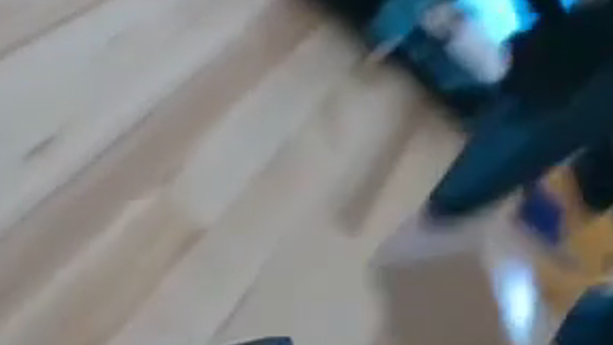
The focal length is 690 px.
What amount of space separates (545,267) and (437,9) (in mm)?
294

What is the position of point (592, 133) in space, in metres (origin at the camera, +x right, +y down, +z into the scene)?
(0.075, -0.011, 0.174)

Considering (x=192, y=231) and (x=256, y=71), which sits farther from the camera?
(x=256, y=71)

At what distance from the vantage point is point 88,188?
1.466ft

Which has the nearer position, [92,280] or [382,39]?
[92,280]

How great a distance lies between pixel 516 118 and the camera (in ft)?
0.60

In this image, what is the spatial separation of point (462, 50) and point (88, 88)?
1.303ft

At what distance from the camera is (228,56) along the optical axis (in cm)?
57.5

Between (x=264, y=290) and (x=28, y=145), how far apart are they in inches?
6.45

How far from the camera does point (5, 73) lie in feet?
1.52

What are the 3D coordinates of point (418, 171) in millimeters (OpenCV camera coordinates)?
(102, -1, 620)

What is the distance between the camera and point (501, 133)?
0.596ft

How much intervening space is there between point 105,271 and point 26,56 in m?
0.15

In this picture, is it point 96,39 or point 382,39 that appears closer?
point 96,39

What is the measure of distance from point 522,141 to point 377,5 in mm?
523

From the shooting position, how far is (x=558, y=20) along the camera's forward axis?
205mm

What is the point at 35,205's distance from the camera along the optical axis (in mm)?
424

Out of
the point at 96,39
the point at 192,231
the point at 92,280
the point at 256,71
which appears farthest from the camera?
the point at 256,71

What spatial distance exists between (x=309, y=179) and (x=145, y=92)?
0.13 m

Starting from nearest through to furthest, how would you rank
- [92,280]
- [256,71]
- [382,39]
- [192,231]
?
[92,280] < [192,231] < [256,71] < [382,39]

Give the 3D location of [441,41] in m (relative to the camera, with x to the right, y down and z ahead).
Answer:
(0.142, -0.135, 0.718)

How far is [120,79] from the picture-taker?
1.660 feet

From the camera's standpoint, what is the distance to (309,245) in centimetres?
51.0
